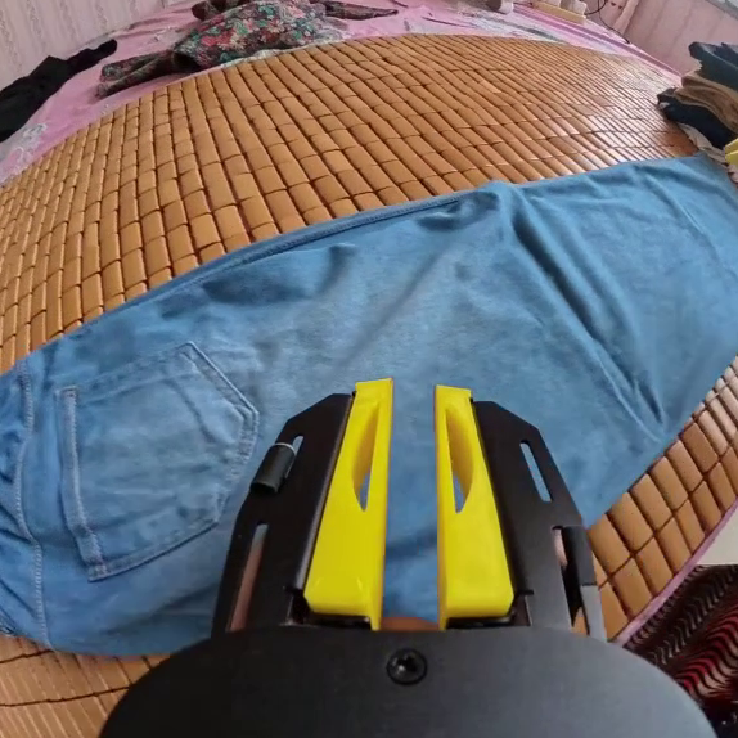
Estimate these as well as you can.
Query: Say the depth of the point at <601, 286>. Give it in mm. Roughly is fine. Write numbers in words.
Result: two hundred forty millimetres
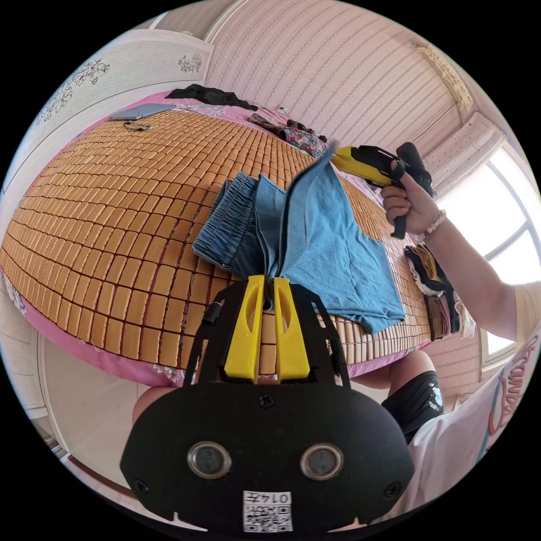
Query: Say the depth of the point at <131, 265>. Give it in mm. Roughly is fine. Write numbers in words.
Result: one hundred forty-three millimetres
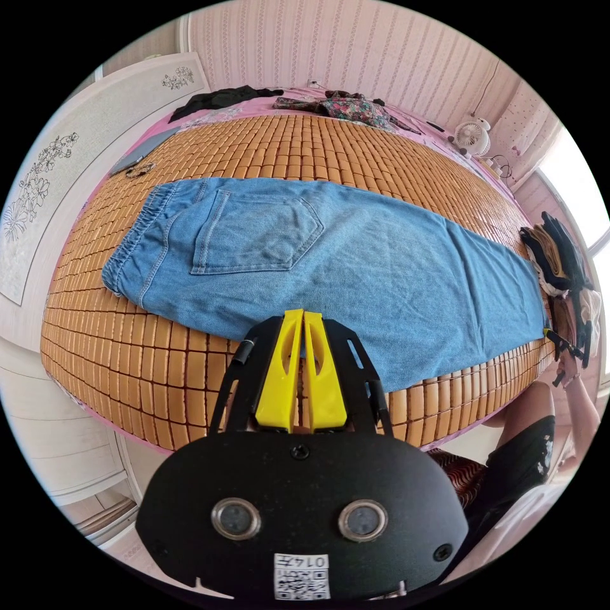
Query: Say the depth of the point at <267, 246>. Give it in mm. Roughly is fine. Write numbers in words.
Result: one hundred eighty millimetres
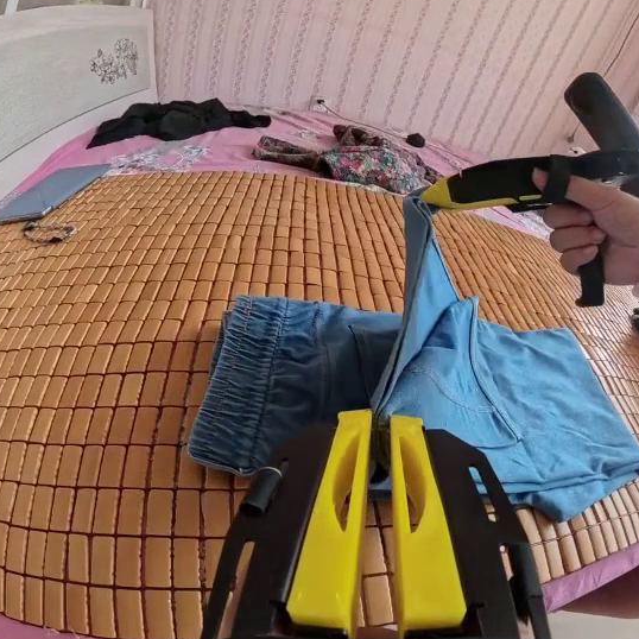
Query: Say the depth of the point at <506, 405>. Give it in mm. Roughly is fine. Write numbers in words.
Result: three hundred twenty millimetres
